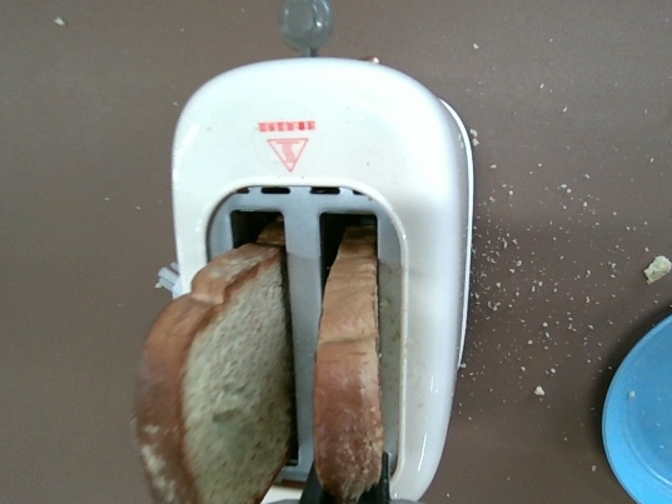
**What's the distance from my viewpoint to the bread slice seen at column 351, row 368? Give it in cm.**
13.1 cm from the camera.

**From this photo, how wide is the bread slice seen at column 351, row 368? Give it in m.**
Around 0.018 m, I'd say.

